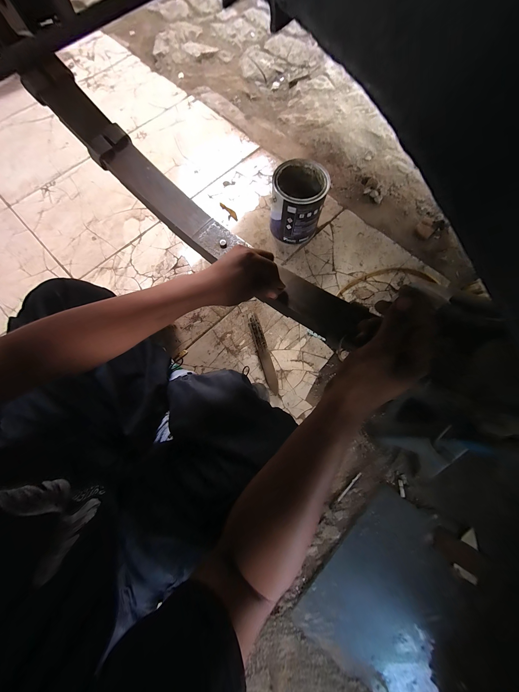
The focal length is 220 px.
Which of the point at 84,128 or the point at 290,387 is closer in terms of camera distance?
the point at 84,128

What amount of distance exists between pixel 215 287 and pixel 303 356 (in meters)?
0.369

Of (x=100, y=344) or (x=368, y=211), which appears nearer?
(x=100, y=344)

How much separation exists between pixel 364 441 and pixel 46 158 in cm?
132.3

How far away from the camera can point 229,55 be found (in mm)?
887

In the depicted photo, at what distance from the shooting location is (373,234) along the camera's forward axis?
0.687 m

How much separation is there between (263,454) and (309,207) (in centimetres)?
57.9

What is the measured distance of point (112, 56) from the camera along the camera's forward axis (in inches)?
34.79

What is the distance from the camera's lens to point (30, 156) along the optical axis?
751mm

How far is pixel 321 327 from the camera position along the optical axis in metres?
0.361

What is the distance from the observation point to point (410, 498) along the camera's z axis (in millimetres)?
499

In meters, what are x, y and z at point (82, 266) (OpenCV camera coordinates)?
(-0.530, -0.237, 0.665)

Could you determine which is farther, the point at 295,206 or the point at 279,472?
the point at 295,206

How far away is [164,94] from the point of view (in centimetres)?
83.2

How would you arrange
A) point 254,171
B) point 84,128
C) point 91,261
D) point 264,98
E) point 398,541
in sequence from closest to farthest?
point 84,128 → point 398,541 → point 91,261 → point 254,171 → point 264,98

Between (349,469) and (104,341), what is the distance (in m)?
0.576

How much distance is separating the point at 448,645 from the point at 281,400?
0.668 m

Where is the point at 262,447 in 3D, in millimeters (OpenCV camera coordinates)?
(4, 152, 333)

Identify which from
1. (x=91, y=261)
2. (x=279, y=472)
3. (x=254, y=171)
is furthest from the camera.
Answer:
(x=254, y=171)

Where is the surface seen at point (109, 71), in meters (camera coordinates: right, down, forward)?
(-0.584, -1.069, 0.865)

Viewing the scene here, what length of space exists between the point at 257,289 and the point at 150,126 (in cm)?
92.1

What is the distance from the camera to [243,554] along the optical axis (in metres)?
0.241

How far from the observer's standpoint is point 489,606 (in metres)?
0.478
